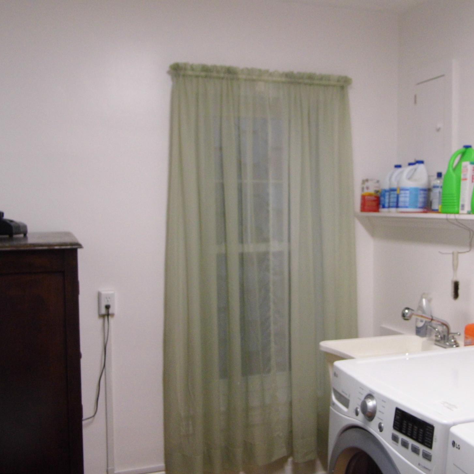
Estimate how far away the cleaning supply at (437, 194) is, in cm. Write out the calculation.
Edges: (437, 171), (434, 211)
Real size ~ 19.4 cm
Apparent size = sqrt((437 - 434)**2 + (211 - 171)**2) = 40 px
Focal length ~ 560 px
Distance = focal length * real size / apparent size = 560 * 19.4 / 40 = 271.6 cm
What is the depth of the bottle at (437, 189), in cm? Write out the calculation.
Edges: (437, 171), (434, 211)
Real size ~ 19.3 cm
Apparent size = sqrt((437 - 434)**2 + (211 - 171)**2) = 40 px
Distance = focal length * real size / apparent size = 560 * 19.3 / 40 = 270.2 cm
